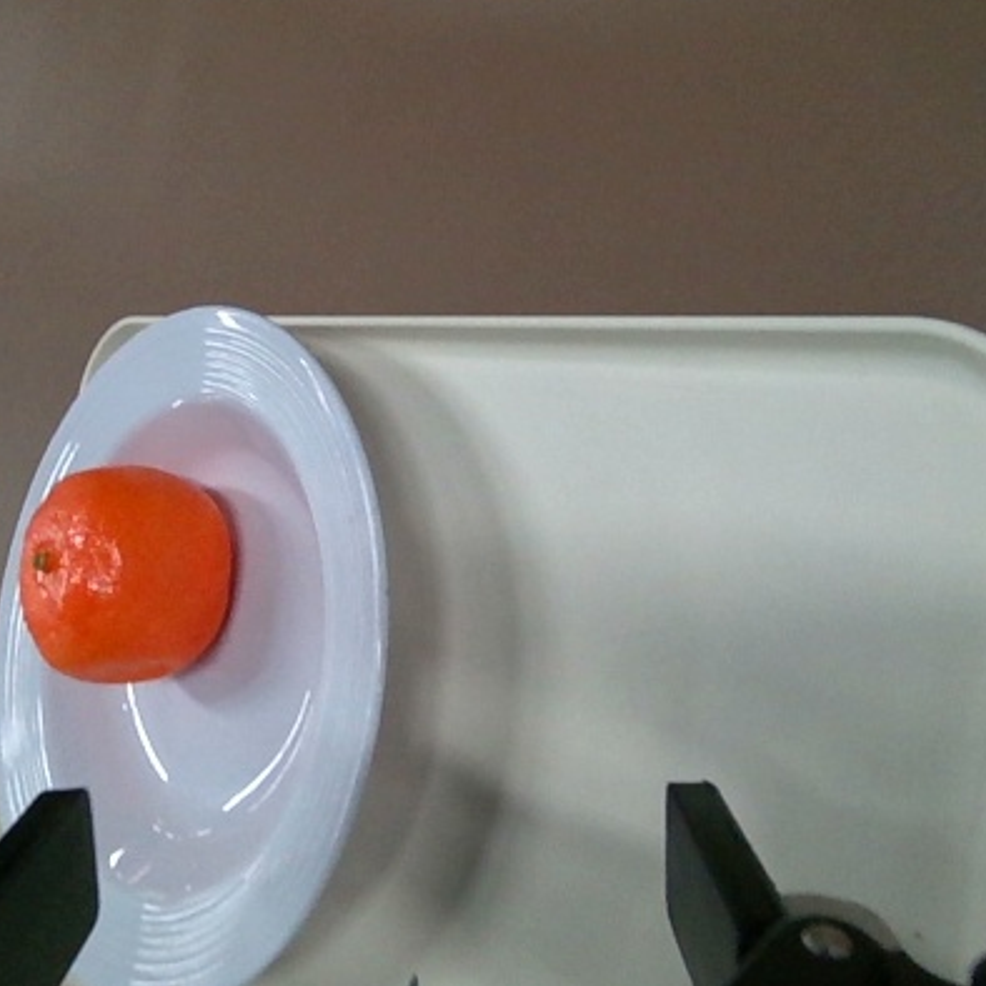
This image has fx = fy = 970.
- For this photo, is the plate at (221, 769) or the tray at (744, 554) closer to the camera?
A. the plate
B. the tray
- B. the tray
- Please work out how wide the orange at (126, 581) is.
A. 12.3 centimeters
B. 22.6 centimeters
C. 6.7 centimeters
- C. 6.7 centimeters
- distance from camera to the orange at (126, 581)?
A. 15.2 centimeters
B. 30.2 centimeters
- B. 30.2 centimeters
